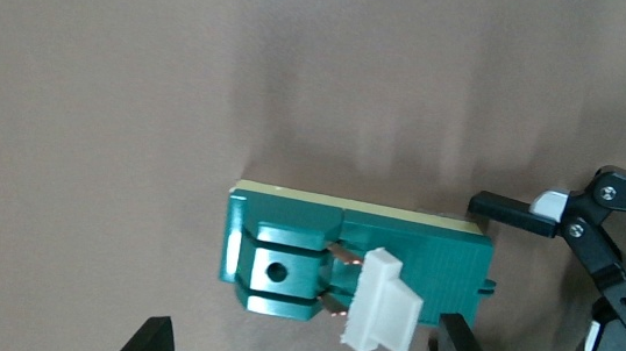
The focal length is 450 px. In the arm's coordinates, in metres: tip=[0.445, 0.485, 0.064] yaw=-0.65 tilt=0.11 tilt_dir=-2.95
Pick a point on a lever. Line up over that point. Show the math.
Lever: pixel (381, 317)
Spot straight below the gripper: (312, 298)
Offset right in the image ≈ 0.027 m
Offset up in the image ≈ 0.002 m
Image right, in the arm's axes = (cos(yaw), sin(yaw)) = (cos(-0.65), sin(-0.65)) = (0.796, -0.605)
Image up, in the arm's axes = (-sin(yaw), cos(yaw)) = (0.605, 0.796)
Move = offset right × image right + offset up × image up = 0.027 × (0.796, -0.605) + 0.002 × (0.605, 0.796) = (0.023, -0.015) m
New position = tip + move = (0.445, 0.485) + (0.023, -0.015) = (0.468, 0.470) m
Distance to move = √(0.023² + (-0.015)²) = 0.027 m
Already lined up (within 0.02 m)? 0.027 ≥ 0.02, so no
